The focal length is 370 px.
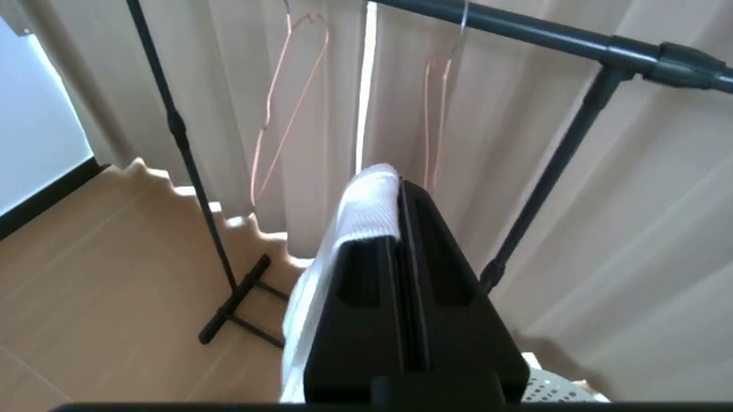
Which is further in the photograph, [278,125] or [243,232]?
[243,232]

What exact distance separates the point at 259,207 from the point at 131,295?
0.592 metres

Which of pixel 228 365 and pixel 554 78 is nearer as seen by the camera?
pixel 554 78

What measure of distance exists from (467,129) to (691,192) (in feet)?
1.322

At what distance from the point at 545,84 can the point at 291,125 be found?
0.639 m

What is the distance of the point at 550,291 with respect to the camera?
1022mm

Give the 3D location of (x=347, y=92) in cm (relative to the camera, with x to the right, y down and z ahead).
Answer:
(-4.5, -26.5, 86.7)

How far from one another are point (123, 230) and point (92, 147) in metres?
0.458

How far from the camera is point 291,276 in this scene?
152.7 cm

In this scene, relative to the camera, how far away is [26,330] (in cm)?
131.4

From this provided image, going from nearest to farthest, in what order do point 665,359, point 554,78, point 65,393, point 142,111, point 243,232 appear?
point 554,78 → point 665,359 → point 65,393 → point 142,111 → point 243,232

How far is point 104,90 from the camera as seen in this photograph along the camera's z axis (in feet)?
4.763

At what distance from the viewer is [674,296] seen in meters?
0.823

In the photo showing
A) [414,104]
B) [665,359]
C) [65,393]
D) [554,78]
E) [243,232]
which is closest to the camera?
[554,78]

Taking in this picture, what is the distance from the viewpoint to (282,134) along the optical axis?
41.64 inches

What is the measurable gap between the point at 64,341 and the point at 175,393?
0.461 metres

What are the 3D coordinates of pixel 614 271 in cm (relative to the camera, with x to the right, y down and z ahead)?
(56.9, 15.0, 86.2)

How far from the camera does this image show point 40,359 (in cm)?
125.6

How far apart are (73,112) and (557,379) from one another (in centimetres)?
208.3

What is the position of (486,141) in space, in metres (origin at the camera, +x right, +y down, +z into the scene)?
(0.257, -0.142, 0.812)

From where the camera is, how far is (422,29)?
0.702 m

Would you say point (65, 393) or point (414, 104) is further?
point (65, 393)

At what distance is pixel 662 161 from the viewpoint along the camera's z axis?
25.65 inches
